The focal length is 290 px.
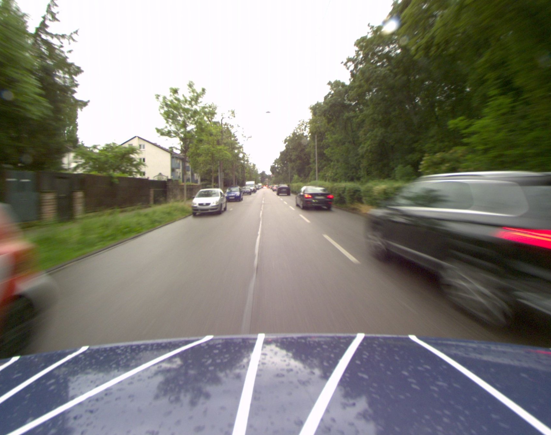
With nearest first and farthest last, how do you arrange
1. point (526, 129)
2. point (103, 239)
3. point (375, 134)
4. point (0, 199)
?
point (103, 239)
point (0, 199)
point (526, 129)
point (375, 134)

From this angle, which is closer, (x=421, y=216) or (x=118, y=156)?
(x=421, y=216)

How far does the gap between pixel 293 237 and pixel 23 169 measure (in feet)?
36.6

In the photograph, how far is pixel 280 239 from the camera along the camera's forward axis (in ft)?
29.6

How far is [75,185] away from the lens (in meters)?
12.8

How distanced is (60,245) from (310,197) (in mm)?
11773

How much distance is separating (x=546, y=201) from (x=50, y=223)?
372 inches

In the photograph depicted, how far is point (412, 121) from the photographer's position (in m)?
30.3

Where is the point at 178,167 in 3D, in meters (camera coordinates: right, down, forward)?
(-20.11, -10.34, 58.93)

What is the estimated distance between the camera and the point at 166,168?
58535 mm

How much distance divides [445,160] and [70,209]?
20.1m

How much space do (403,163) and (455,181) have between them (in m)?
10.5

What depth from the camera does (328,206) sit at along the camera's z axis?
16.2m

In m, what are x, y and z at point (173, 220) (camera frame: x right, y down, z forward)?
(-4.83, 0.13, 13.64)

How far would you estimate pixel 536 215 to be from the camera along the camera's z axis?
108 inches

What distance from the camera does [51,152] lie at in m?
11.5

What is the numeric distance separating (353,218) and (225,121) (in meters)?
26.8

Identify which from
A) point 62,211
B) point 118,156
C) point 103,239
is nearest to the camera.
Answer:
point 103,239

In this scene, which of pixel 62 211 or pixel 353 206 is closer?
pixel 62 211

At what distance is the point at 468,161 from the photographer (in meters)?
18.0

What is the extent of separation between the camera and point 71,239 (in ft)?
25.6

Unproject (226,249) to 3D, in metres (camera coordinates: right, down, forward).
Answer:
(-1.31, 0.83, 7.78)

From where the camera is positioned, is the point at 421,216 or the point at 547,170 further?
the point at 547,170
